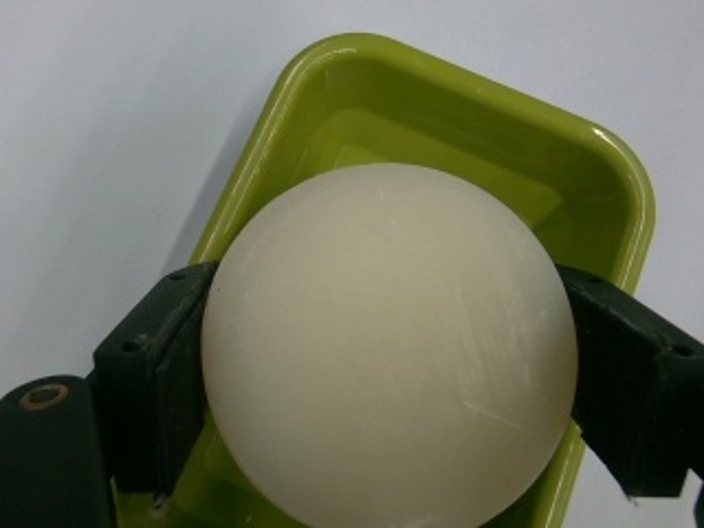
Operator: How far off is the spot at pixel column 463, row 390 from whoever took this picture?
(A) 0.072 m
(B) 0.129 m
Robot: A
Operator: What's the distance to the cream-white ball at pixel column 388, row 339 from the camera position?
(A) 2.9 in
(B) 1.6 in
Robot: A
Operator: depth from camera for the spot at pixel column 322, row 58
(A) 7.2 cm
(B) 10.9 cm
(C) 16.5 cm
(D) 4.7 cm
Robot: B
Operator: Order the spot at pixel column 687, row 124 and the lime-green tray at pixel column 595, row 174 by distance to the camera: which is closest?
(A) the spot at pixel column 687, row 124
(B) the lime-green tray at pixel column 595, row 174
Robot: B
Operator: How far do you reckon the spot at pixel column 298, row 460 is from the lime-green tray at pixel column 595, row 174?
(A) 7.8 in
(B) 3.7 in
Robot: B
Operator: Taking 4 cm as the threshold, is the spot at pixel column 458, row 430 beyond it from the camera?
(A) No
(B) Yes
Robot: B
